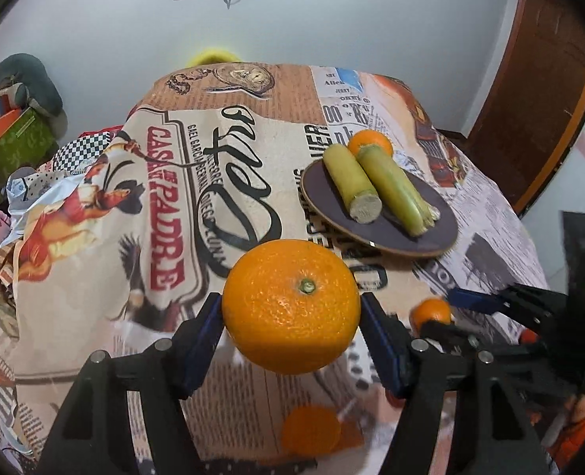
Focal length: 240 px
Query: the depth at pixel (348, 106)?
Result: 42cm
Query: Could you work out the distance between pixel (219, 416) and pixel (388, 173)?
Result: 26cm
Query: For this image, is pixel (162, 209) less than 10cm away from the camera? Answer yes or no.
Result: no
